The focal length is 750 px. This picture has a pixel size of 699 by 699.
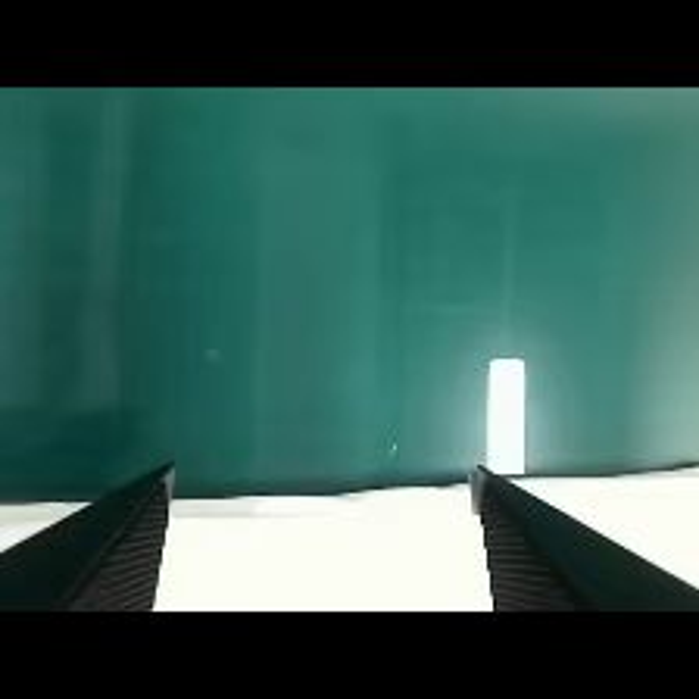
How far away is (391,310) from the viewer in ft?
0.80

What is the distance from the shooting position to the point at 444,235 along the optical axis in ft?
0.81

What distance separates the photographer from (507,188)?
25.1 cm

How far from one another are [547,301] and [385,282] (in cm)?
5.7

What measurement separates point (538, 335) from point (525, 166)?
2.23 inches

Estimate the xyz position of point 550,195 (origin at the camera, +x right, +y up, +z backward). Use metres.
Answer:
(0.076, 0.056, -0.253)

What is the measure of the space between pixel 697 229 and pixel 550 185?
5.4cm

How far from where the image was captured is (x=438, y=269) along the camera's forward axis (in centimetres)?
24.7

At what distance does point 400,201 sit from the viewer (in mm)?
245

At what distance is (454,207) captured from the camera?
248mm

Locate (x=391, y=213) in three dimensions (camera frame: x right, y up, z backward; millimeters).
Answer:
(21, 48, -244)

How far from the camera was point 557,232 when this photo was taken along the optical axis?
0.25m

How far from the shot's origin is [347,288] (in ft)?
0.79

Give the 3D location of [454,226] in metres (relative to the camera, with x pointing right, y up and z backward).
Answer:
(0.042, 0.045, -0.248)

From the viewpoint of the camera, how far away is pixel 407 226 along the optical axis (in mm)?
245
